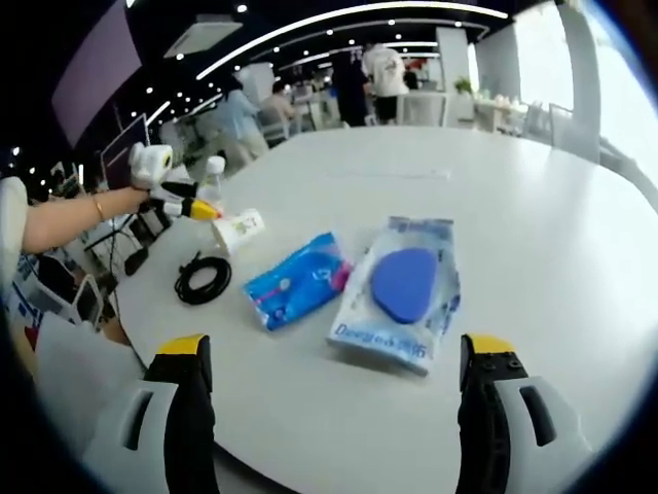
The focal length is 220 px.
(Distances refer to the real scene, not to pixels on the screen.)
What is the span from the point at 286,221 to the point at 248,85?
5.042 metres

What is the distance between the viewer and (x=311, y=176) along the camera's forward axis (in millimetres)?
559

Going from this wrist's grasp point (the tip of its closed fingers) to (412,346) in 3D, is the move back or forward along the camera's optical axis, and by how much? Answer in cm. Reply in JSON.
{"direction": "forward", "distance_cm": 4.3}

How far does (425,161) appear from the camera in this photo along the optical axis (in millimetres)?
519

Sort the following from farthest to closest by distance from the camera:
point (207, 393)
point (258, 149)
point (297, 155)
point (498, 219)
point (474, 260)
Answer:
point (258, 149) → point (297, 155) → point (498, 219) → point (474, 260) → point (207, 393)

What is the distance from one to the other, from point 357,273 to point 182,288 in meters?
0.288

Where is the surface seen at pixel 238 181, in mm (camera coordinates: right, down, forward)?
(-329, -211, 682)

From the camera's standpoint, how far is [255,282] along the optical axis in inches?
9.19

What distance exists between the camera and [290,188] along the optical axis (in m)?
0.527

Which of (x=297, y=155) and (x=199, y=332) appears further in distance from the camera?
(x=297, y=155)

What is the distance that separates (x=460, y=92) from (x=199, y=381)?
12.251 feet

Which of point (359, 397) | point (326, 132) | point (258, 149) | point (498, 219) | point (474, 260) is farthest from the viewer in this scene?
point (258, 149)

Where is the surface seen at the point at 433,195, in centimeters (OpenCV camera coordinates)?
(19.5, -9.3, 38.7)

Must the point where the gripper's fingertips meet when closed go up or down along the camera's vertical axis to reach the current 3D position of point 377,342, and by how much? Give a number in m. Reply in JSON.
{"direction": "down", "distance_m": 0.034}

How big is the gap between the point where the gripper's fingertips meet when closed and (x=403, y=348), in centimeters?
7.6

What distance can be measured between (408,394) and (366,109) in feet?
8.728

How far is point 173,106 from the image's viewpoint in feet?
11.391

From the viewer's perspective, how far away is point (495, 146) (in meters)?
0.576

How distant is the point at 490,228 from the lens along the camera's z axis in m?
0.285

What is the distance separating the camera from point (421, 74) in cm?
369.8

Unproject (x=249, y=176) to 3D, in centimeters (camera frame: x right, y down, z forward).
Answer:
(-29.1, -22.9, 69.2)

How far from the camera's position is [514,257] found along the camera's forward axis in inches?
9.08

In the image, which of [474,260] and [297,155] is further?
[297,155]

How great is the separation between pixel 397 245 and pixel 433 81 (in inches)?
219.44

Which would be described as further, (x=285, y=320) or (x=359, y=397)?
(x=285, y=320)

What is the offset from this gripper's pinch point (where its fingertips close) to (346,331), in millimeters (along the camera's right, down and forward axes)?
(2, 28, 65)

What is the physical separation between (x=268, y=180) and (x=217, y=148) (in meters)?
4.868
